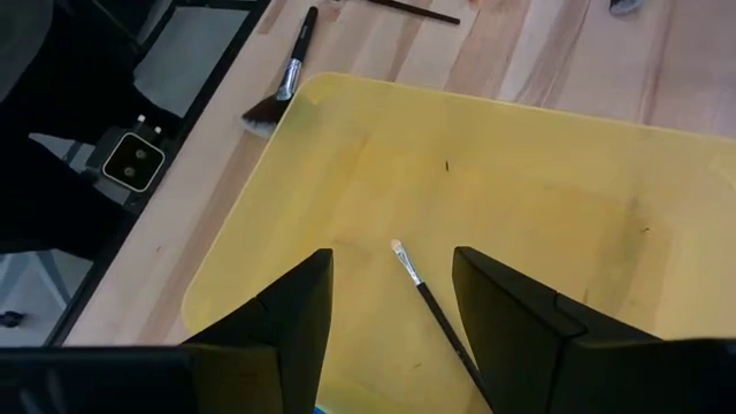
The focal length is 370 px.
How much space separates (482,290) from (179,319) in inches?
10.77

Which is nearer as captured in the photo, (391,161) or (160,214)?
(391,161)

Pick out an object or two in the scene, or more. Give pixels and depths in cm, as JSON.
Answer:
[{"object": "thin dark-handled paintbrush", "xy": [431, 305], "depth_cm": 23.8}]

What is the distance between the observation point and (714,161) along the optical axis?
17.6cm

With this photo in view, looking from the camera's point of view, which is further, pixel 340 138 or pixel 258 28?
pixel 258 28

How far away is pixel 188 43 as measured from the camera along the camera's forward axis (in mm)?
1902

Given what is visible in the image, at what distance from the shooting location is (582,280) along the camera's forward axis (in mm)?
222

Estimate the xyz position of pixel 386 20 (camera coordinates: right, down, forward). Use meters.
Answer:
(0.020, -0.174, 0.353)

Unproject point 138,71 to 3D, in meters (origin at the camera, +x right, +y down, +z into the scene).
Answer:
(-1.188, -0.689, 1.935)

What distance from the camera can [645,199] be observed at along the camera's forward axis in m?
0.228

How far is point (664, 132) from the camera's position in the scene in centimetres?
17.9

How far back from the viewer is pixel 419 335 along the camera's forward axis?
0.776 feet

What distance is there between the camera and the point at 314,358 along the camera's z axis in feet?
0.271

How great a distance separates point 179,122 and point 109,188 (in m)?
0.096

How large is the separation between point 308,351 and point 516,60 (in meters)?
0.293

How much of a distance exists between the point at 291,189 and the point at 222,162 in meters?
0.100

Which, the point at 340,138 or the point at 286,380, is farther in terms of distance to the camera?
the point at 340,138

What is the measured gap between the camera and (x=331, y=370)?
0.796 feet
